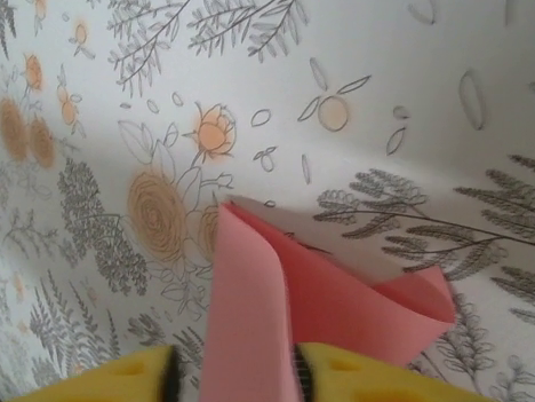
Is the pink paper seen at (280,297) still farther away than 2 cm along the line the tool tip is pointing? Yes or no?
Yes.
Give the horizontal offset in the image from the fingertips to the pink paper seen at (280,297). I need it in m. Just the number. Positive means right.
+0.014
